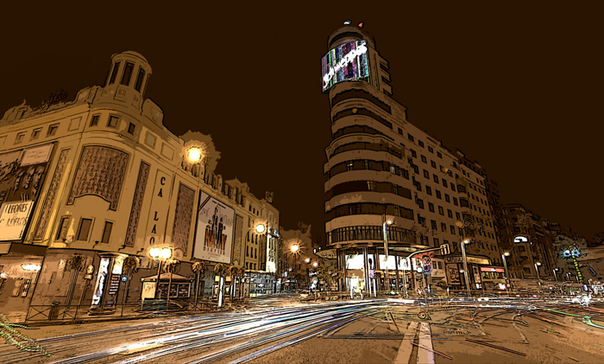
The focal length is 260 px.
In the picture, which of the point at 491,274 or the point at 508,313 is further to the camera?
the point at 491,274

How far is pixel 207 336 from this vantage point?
403 inches

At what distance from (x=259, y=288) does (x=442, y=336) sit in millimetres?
59758

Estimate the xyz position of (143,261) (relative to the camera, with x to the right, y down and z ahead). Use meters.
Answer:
(-18.23, 9.14, 30.50)

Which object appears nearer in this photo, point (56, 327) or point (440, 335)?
point (440, 335)

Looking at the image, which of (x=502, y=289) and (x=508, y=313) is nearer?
(x=508, y=313)

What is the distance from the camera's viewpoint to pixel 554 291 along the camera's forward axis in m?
46.8

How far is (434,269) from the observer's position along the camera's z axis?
5688cm

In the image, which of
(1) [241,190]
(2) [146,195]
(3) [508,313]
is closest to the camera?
(3) [508,313]

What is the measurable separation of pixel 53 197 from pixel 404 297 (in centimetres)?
3946

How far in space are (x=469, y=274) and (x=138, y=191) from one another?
69053mm

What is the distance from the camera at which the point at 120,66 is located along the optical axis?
33.3 m

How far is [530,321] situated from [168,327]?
1913cm

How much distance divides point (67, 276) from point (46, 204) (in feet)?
26.1

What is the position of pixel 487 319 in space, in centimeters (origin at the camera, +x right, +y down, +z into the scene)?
(1053, 777, 1500)

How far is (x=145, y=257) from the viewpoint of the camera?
30.8 metres

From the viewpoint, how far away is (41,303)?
22875mm

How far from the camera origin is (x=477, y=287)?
6209cm

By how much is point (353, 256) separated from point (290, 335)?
42622mm

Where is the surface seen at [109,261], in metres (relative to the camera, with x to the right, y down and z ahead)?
(-18.38, 7.57, 25.25)

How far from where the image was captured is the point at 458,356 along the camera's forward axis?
7.24m

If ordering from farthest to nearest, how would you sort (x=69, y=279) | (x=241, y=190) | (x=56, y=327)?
1. (x=241, y=190)
2. (x=69, y=279)
3. (x=56, y=327)

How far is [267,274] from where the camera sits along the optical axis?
6812 cm
